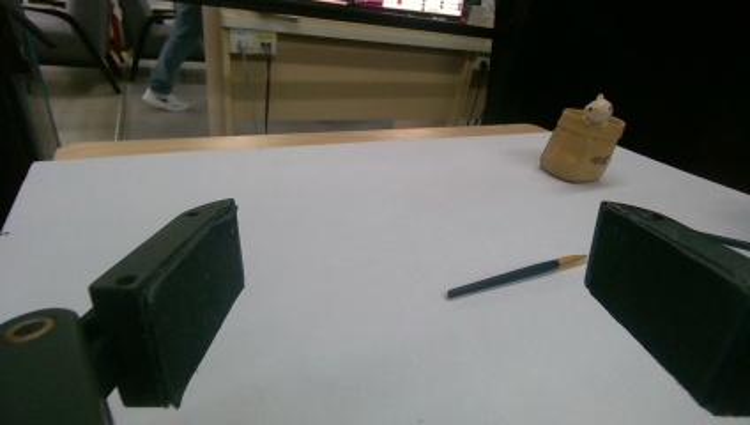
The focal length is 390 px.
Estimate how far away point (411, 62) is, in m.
1.800
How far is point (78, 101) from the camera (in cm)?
249.4
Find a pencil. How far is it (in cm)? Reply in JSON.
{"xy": [533, 270], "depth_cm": 29.1}
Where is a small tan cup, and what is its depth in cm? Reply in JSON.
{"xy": [577, 154], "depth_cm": 46.5}
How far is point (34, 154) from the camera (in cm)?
112.7
